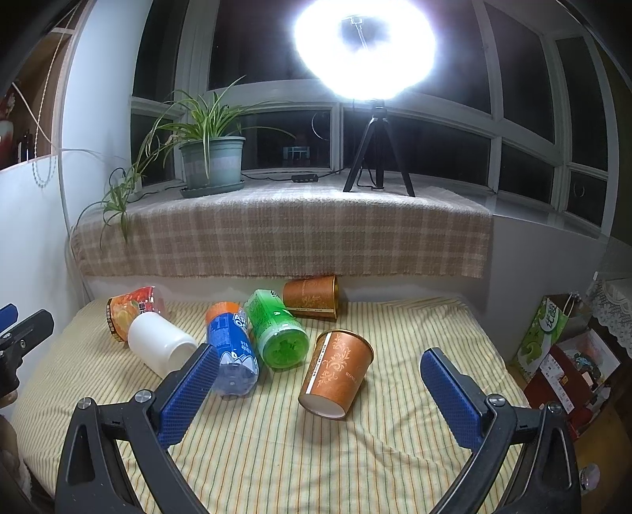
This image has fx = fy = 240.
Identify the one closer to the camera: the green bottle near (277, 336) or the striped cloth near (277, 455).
The striped cloth
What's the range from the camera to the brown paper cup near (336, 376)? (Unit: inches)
Approx. 9.0 in
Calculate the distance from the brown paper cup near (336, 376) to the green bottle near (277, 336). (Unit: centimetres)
Approx. 8.9 cm
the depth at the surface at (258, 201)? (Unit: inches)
Approx. 14.1 in
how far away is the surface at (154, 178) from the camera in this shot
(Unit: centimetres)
Approx. 77.5 cm
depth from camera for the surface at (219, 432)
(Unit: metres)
Approx. 0.210 m
